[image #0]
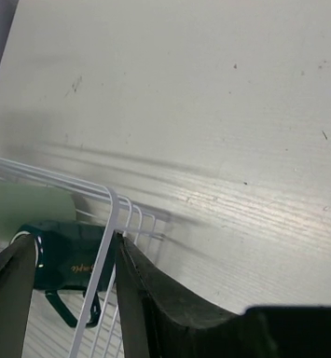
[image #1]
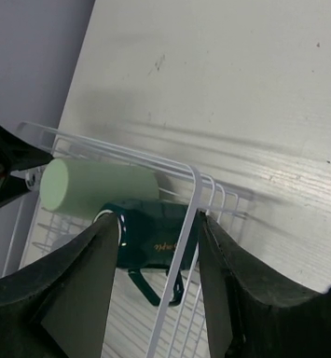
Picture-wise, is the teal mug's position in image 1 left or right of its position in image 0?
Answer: right
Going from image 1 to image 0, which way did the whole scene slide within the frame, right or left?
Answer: left
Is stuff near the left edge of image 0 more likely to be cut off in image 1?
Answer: no
